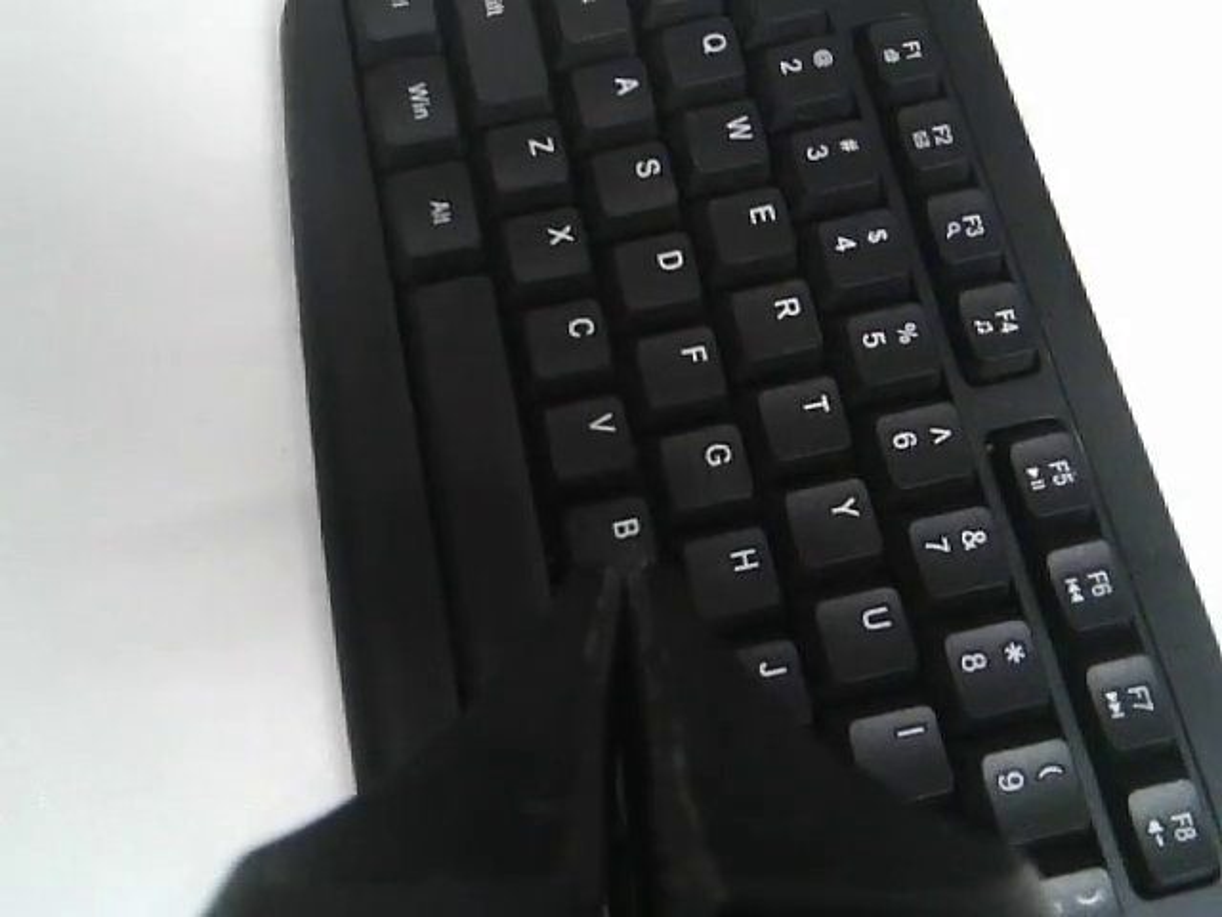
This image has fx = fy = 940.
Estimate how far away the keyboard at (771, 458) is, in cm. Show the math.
Physical span ≈ 14.7 cm
Edge pixels: (317, 458), (1144, 458)
Span in pixels = 1144 - 317 = 827 px
Distance = focal length × physical span / span in pixels = 940 × 14.7 / 827 = 16.7 cm
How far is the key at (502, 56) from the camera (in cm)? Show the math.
Physical span ≈ 1.5 cm
Edge pixels: (463, 64), (540, 50)
Span in pixels = √((540 - 463)² + (64 - 50)²) = 78 px
Distance = focal length × physical span / span in pixels = 940 × 1.5 / 78 = 18.1 cm
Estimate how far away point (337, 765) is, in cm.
16.9
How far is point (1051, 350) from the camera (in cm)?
17.0
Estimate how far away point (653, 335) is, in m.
0.170
